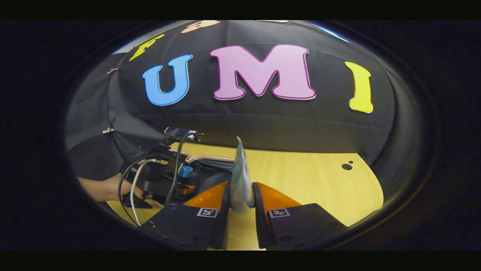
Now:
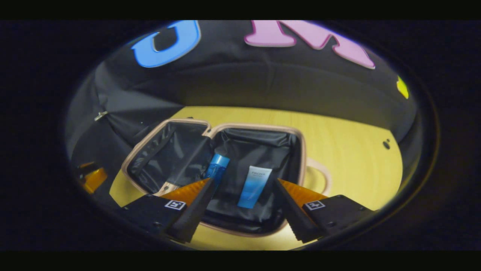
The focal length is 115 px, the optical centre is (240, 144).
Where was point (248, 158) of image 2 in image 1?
[211, 179]
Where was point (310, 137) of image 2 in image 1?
[261, 167]
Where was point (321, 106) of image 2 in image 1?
[275, 142]
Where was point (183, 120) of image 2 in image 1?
[173, 151]
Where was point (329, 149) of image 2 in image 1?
[278, 174]
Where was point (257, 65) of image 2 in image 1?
[222, 115]
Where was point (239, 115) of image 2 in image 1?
[212, 152]
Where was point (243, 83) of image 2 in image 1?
[214, 129]
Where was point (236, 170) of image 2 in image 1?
[200, 186]
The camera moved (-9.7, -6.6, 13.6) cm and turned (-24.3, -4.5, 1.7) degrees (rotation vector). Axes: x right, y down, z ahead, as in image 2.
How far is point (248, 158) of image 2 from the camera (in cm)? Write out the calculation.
In image 1: (211, 179)
Lens distortion: too large to triangulate
Depth ≈ 28.7 cm
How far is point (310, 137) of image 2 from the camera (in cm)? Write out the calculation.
In image 1: (261, 167)
Lens distortion: too large to triangulate
Depth ≈ 30.5 cm
